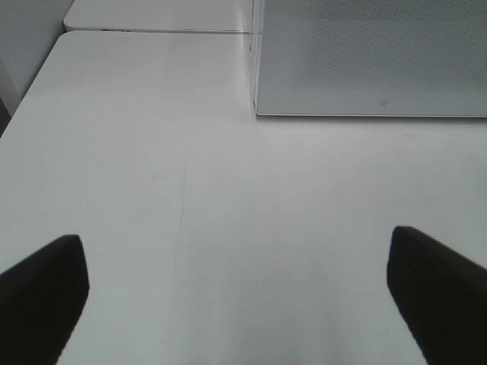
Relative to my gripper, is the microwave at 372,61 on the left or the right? Right.
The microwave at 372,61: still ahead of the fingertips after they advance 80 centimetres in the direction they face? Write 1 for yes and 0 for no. 0
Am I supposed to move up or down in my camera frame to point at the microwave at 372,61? Up.
